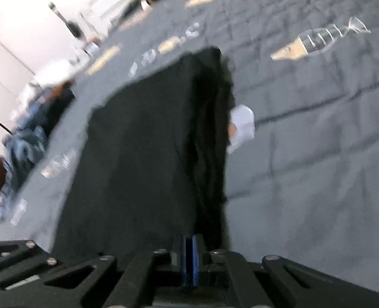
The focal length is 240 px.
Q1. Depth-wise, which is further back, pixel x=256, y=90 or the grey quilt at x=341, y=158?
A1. pixel x=256, y=90

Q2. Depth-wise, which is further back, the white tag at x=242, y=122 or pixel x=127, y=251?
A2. white tag at x=242, y=122

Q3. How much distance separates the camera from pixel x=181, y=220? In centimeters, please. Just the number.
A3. 17.2

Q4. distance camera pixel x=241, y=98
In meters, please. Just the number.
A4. 0.274

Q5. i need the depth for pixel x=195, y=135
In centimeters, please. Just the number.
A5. 23.2

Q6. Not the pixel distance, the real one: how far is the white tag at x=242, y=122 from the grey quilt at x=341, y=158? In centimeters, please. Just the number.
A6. 11.2

